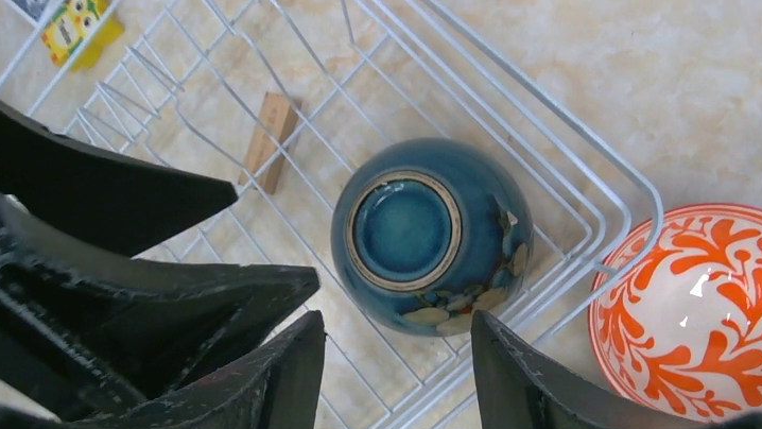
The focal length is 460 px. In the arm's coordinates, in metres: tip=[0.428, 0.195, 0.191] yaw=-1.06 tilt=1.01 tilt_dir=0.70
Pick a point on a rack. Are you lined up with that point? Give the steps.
Rack: at (388, 75)
Going straight down, the gripper lands at: (452, 317)
Error right in the picture ≈ -0.060 m
Error up in the picture ≈ 0.176 m
Picture right, in the arm's axes = (cos(yaw), sin(yaw)) = (cos(-1.06), sin(-1.06)) = (0.489, -0.872)
Picture up, in the arm's axes = (-sin(yaw), cos(yaw)) = (0.872, 0.489)
Move = error right * picture right + error up * picture up = -0.060 * (0.489, -0.872) + 0.176 * (0.872, 0.489) = (0.124, 0.138) m
New position = tip + move = (0.428, 0.195) + (0.124, 0.138) = (0.552, 0.333) m
Length of the move = sqrt(0.124^2 + 0.138^2) = 0.186 m
Lined up (within 0.02 m)? 0.186 >= 0.02, so no
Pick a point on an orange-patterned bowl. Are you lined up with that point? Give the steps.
Orange-patterned bowl: at (723, 323)
Going straight down, the gripper lands at: (452, 317)
Error right in the picture ≈ 0.144 m
Error up in the picture ≈ -0.003 m
Picture right, in the arm's axes = (cos(yaw), sin(yaw)) = (cos(-1.06), sin(-1.06)) = (0.489, -0.872)
Picture up, in the arm's axes = (-sin(yaw), cos(yaw)) = (0.872, 0.489)
Move = error right * picture right + error up * picture up = 0.144 * (0.489, -0.872) + (-0.003) * (0.872, 0.489) = (0.068, -0.127) m
New position = tip + move = (0.428, 0.195) + (0.068, -0.127) = (0.496, 0.068) m
Length of the move = sqrt(0.068^2 + (-0.127)^2) = 0.144 m
Lined up (within 0.02 m)? 0.144 >= 0.02, so no
